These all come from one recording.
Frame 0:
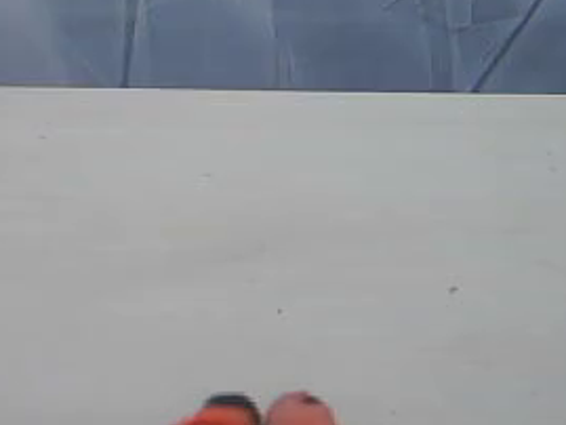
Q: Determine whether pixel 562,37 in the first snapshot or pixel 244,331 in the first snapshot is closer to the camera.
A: Pixel 244,331 in the first snapshot.
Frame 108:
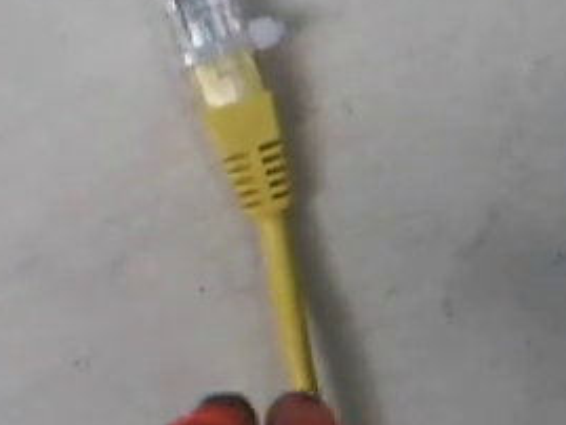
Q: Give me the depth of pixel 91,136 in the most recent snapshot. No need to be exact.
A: 17 cm.
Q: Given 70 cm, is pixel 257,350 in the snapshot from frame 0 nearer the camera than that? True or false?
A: True.
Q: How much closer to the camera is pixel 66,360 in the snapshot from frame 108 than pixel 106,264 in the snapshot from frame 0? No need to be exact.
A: 34 cm.
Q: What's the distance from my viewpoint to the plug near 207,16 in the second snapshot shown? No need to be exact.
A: 17 cm.
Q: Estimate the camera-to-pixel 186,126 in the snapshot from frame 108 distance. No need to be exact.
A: 17 cm.
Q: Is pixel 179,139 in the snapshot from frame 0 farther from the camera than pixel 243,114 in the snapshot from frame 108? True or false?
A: True.
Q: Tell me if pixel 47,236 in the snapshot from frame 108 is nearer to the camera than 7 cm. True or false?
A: False.
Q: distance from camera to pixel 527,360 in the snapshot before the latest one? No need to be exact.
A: 45 cm.
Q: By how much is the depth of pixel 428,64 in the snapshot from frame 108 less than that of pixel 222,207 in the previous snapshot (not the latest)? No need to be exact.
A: 39 cm.
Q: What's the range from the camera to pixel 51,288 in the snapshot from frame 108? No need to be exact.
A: 17 cm.
